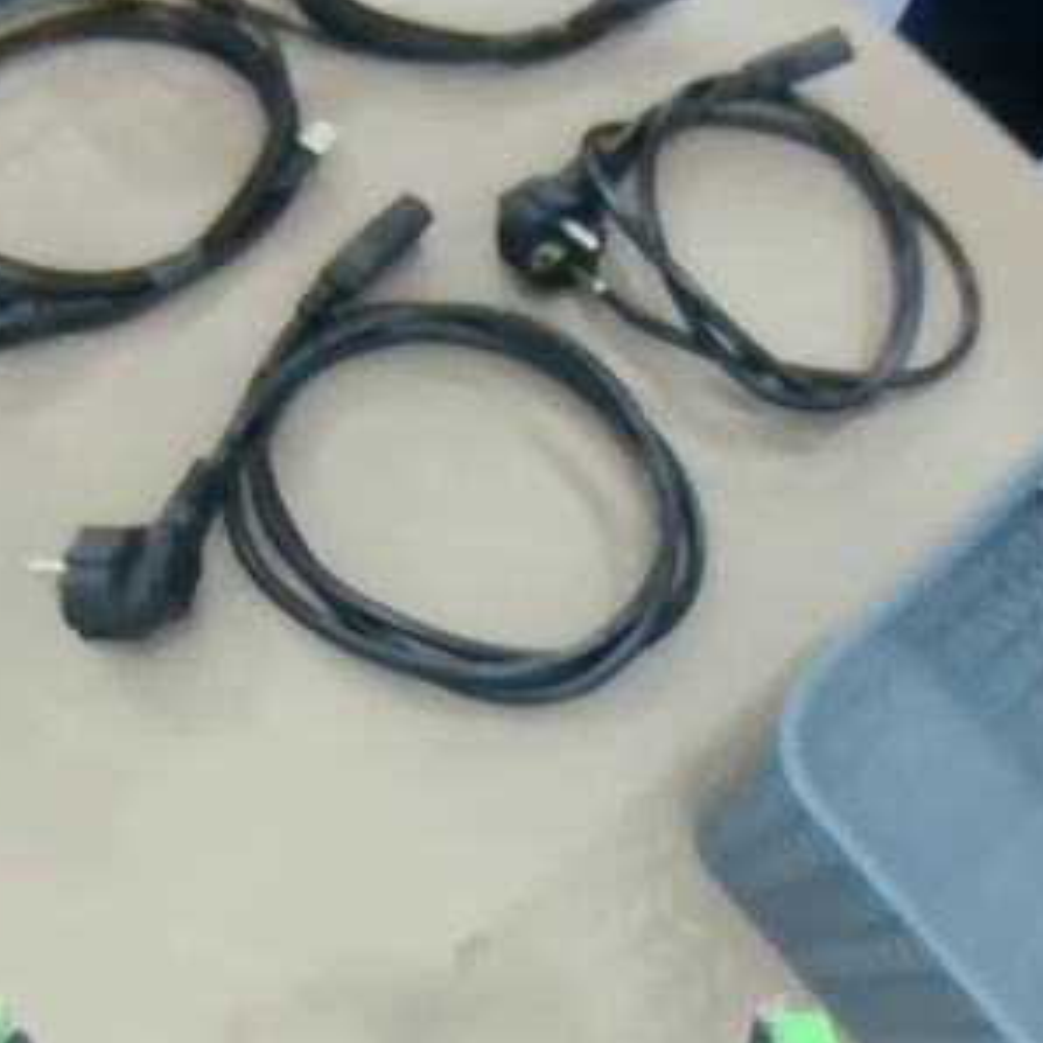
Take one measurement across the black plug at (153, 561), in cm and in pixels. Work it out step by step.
Actual size ≈ 5.3 cm
Opposite edges: (63, 614), (209, 530)
Size in pixels = √((209 - 63)² + (614 - 530)²) = 168 px
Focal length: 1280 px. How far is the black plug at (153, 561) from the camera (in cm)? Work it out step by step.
Depth = focal length × actual size / size in pixels = 1280 × 5.3 / 168 = 40.4 cm
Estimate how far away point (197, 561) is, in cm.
39.4
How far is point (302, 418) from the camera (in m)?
0.434
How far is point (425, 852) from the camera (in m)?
0.399
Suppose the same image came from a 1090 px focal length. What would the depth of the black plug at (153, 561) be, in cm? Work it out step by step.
Depth = focal length × actual size / size in pixels = 1090 × 5.3 / 168 = 34.4 cm
